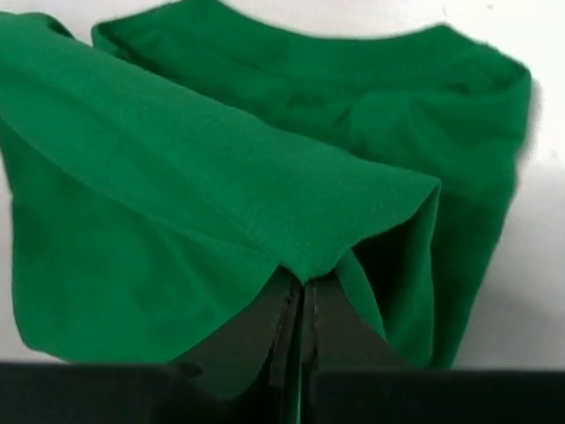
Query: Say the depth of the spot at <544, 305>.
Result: approximately 8.8 in
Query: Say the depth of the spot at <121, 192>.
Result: approximately 7.3 in
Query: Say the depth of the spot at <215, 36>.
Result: approximately 11.6 in
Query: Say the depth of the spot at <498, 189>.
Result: approximately 8.8 in
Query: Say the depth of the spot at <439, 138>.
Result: approximately 9.1 in
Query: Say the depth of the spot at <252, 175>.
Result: approximately 6.2 in
